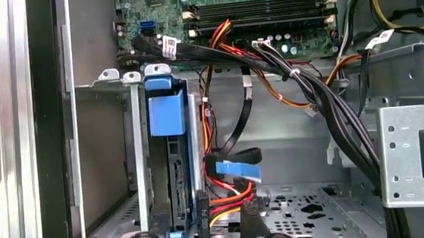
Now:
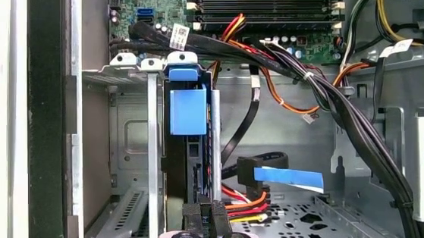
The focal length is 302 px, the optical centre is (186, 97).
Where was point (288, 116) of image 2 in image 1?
[291, 110]
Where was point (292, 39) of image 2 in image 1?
[286, 36]
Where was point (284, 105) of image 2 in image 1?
[283, 101]
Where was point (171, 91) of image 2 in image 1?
[150, 98]
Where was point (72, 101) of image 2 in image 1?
[68, 113]
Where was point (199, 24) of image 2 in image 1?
[193, 31]
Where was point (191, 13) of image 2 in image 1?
[188, 21]
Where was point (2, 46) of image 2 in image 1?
hidden
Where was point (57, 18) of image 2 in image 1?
[50, 46]
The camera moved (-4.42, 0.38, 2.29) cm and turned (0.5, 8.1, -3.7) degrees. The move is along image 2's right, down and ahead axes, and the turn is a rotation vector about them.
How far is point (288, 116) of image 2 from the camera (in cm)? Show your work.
Match in image 1: (291, 110)
Lens distortion: small
With the camera's turn undone = (291, 110) rotated by (-0.5, -8.1, 3.7) degrees = (244, 117)
Disparity in x = 244 - 288 = -44 px
Pixels from centre = 244 - 186 = 58 px
Depth = (focal length · move right - pixels from centre · move ahead) / disparity = (302 · (-4.42) - 58 · 2.29) / (-44) = (-1334.84 - 132.82) / (-44) = -1467.66 / (-44) = 33.4 cm
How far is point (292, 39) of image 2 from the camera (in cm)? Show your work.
Match in image 1: (286, 36)
Lens distortion: small
With the camera's turn undone = (286, 36) rotated by (-0.5, -8.1, 3.7) degrees = (244, 46)
Disparity in x = 244 - 292 = -48 px
Pixels from centre = 244 - 186 = 58 px
Depth = (focal length · move right - pixels from centre · move ahead) / disparity = (302 · (-4.42) - 58 · 2.29) / (-48) = (-1334.84 - 132.82) / (-48) = -1467.66 / (-48) = 30.6 cm
